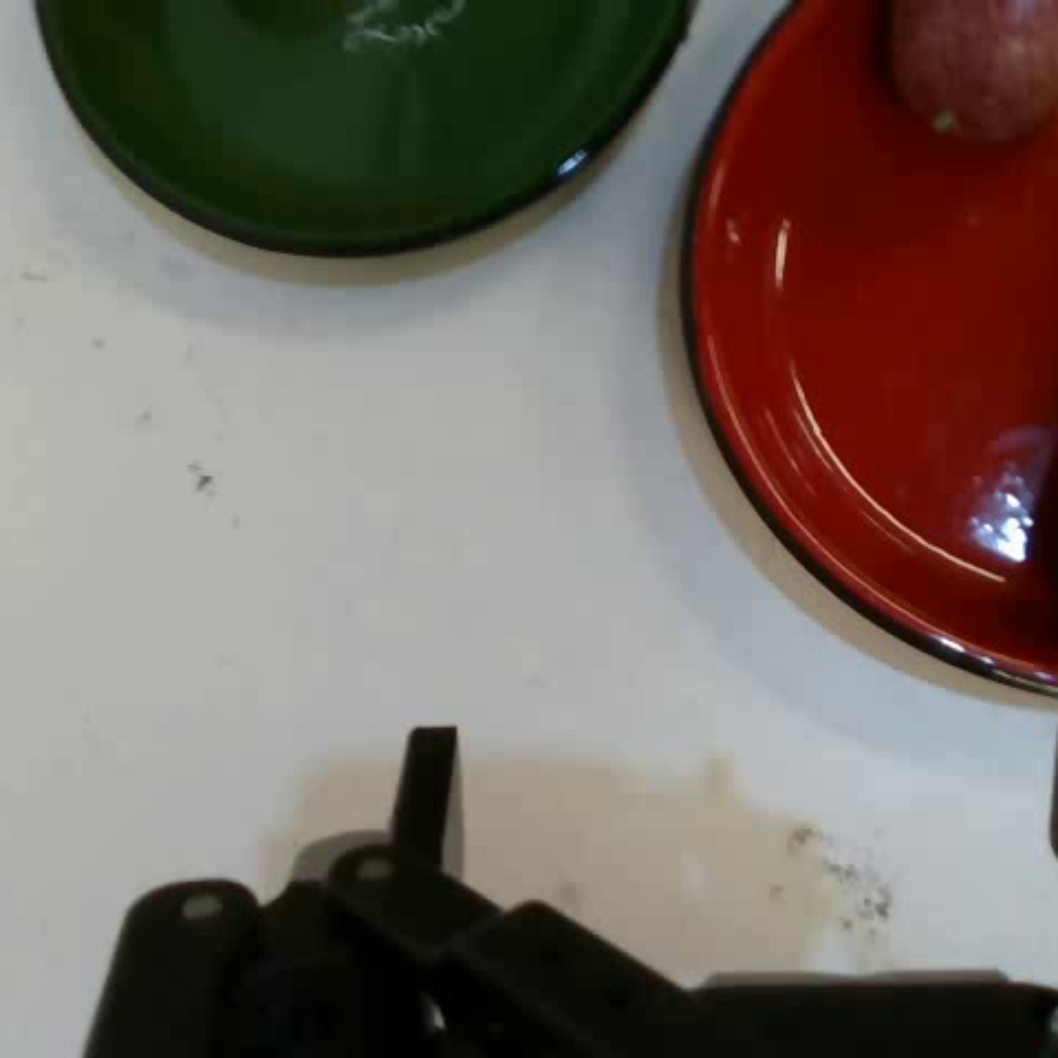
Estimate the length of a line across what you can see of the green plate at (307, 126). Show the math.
True size ≈ 16.9 cm
Edges: (87, 127), (620, 127)
Size in the image = 620 - 87 = 533 px
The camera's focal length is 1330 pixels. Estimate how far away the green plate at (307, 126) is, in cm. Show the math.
Depth = focal length × true size / size in the image = 1330 × 16.9 / 533 = 42.2 cm
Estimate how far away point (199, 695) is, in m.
0.429
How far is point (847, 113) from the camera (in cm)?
41.0
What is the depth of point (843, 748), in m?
0.398
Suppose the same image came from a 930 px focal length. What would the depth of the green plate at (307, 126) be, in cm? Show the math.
Depth = focal length × true size / size in the image = 930 × 16.9 / 533 = 29.5 cm
